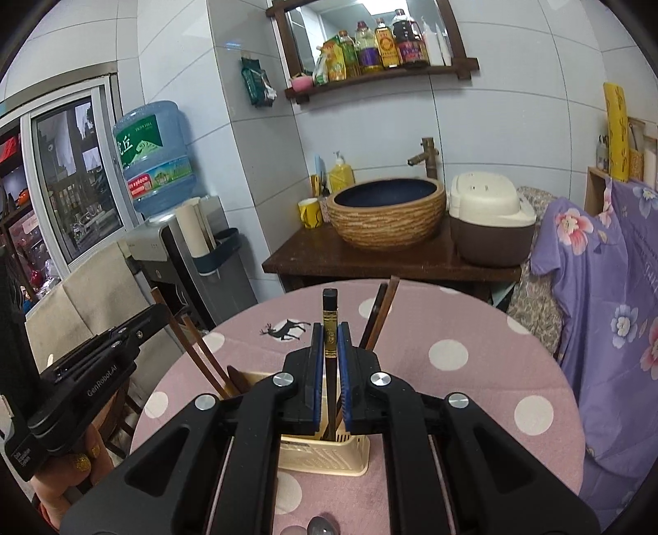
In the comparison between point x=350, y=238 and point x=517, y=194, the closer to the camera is point x=517, y=194.
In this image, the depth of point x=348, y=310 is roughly fifty-four centimetres.
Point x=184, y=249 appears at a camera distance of seventy-two centimetres.
